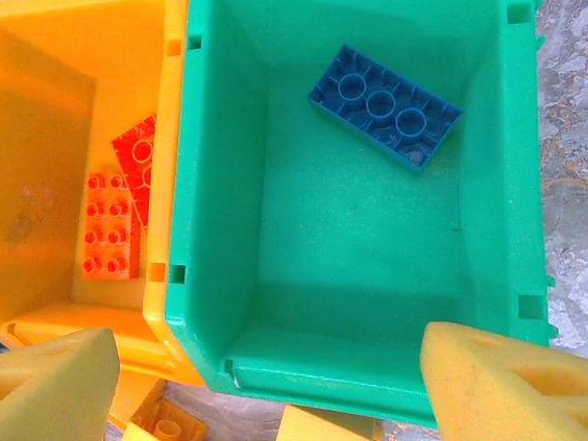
Question: Does the orange-yellow bin at <72, 66> appear to the left or to the right of the blue brick at <406, 120> in the frame?
Answer: left

Question: In the direction the gripper is pointing, would moving 2 inches leave the fingertips short of the blue brick at <406, 120>? True or false?
Answer: true

